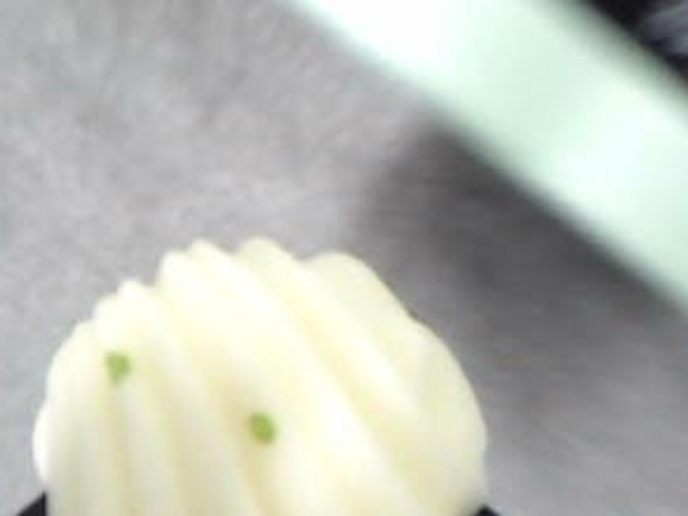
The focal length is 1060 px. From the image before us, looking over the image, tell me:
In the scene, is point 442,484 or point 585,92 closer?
point 442,484

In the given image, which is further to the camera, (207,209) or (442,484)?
(207,209)

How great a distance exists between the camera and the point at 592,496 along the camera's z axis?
0.682 feet

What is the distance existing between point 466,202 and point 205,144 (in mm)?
50

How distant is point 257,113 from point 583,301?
7.0cm

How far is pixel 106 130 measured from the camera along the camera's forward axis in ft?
0.657

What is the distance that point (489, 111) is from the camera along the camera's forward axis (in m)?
0.143

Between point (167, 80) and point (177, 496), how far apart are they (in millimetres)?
120

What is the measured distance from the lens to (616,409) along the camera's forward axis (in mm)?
205

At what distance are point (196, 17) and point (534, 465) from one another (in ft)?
0.351

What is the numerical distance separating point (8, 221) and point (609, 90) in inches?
4.70

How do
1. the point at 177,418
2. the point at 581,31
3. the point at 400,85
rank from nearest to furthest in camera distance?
the point at 177,418, the point at 581,31, the point at 400,85

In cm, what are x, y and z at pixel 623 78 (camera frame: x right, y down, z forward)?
(3.6, -2.3, 14.0)

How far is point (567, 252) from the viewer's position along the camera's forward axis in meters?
0.201

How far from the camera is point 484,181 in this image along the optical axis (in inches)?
7.84

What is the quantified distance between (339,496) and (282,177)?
115 millimetres

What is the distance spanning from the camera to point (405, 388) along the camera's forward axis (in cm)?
9.8

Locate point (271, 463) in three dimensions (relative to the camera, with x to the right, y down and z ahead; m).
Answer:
(-0.006, 0.018, 0.093)

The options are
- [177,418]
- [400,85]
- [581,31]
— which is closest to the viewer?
[177,418]

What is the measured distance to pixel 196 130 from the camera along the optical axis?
0.656 feet

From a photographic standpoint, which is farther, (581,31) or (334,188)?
(334,188)

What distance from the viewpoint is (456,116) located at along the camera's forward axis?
14.4cm

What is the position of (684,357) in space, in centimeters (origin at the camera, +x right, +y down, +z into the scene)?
(6.2, 1.8, 20.3)
